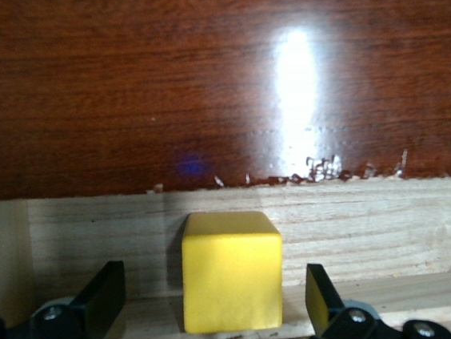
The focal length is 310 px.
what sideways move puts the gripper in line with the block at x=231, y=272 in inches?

Approximately 0.3 in right.

